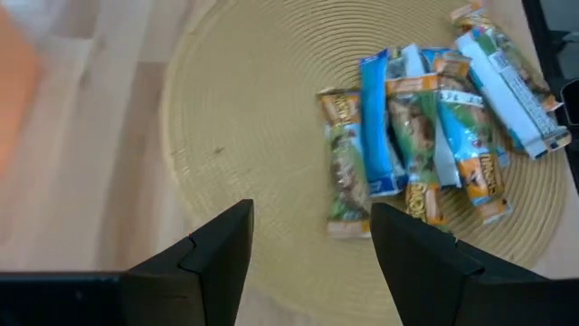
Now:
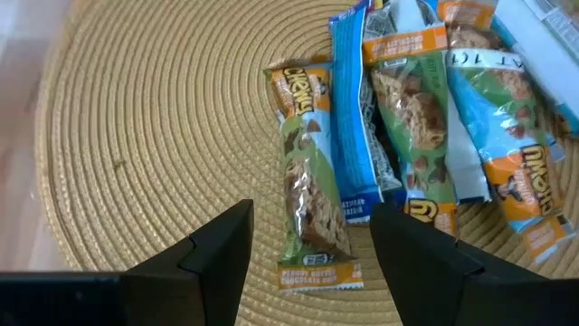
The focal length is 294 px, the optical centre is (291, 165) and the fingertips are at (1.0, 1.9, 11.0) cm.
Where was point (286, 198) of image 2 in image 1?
[333, 176]
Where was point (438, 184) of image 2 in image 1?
[428, 172]
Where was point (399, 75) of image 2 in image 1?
[407, 104]
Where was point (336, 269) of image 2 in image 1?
[361, 224]
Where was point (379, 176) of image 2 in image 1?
[392, 166]
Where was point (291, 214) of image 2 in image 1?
[336, 186]
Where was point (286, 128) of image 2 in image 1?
[332, 133]
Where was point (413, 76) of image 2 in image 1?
[416, 105]
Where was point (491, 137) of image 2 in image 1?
[462, 146]
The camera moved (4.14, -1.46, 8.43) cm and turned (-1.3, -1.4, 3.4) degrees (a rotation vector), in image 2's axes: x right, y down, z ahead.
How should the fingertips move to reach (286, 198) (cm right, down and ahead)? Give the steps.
In image 1: (333, 176)
Lens distortion: small
Without the rotation = (333, 176) rotated by (1.3, 1.4, -3.4) degrees = (341, 167)
Parallax in x = 341 - 286 = 55 px
Pixels from centre = 341 - 291 = 50 px
Depth = (focal length * move right - pixels from centre * move ahead) / parallax = (294 * 4.14 - 50 * 8.43) / 55 = (1217.16 - 421.5) / 55 = 795.66 / 55 = 14.5 cm
Right of the camera = (x - centre x) * depth / focal length = (286 - 291) * 14.5 / 294 = -0.2 cm
Down from the camera = (y - centre y) * depth / focal length = (198 - 165) * 14.5 / 294 = 1.6 cm
Offset = (right, down, depth) - fingertips = (-0.2, 1.6, 14.5) - (1.0, 1.9, 11.0) = (-1.2, -0.3, 3.5) cm
Between the fingers? no
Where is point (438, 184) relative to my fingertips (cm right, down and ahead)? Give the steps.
In image 1: (428, 172)
Lens distortion: small
Without the rotation = (428, 172) rotated by (1.3, 1.4, -3.4) degrees = (437, 157)
Parallax in y = 157 - 184 = -27 px
Pixels from centre = 157 - 165 = -8 px
Depth = (focal length * move down - pixels from centre * move ahead) / parallax = (294 * (-1.46) - (-8) * 8.43) / (-27) = (-429.24 - (-67.44)) / (-27) = -361.8 / (-27) = 13.4 cm
Right of the camera = (x - centre x) * depth / focal length = (438 - 291) * 13.4 / 294 = 6.7 cm
Down from the camera = (y - centre y) * depth / focal length = (184 - 165) * 13.4 / 294 = 0.9 cm
Offset = (right, down, depth) - fingertips = (6.7, 0.9, 13.4) - (1.0, 1.9, 11.0) = (5.7, -1.0, 2.4) cm
Between the fingers? no
